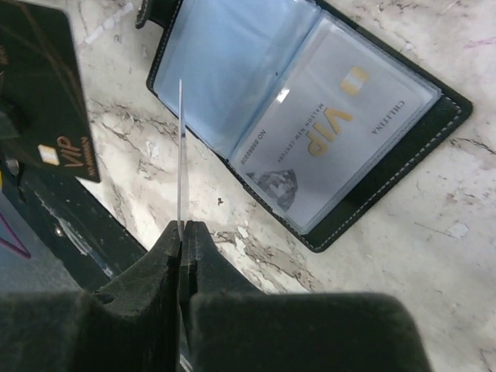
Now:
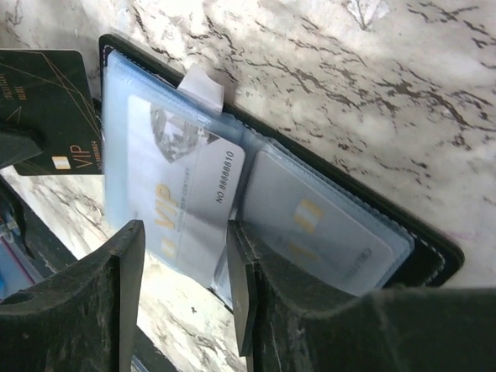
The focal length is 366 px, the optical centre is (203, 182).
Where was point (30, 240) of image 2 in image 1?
[27, 180]
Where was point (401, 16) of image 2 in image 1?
out of view
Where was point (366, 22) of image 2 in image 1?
out of view
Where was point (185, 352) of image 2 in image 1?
hidden
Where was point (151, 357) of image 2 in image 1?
hidden
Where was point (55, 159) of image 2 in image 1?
moved
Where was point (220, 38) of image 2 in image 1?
out of view
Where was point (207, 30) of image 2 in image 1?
out of view
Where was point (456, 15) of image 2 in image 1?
out of view
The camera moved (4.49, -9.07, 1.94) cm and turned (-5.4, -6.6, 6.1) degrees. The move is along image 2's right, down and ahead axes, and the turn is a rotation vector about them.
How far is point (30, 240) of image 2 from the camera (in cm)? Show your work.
In image 1: (27, 180)
Lens distortion: small
Corrected for the turn = (27, 180) rotated by (5.4, 6.6, -6.1) degrees = (75, 162)
Disparity in y = 162 − 240 = -78 px
Pixels from centre = 162 − 182 = -20 px
Depth = (focal length × move down − pixels from centre × move ahead) / disparity = (366 × (-9.07) − (-20) × 1.94) / (-78) = (-3319.62 − (-38.8)) / (-78) = -3280.82 / (-78) = 42.1 cm
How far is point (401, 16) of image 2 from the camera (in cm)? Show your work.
In image 1: out of view, so can't triangulate
Depth by eye ≈ 8.6 cm
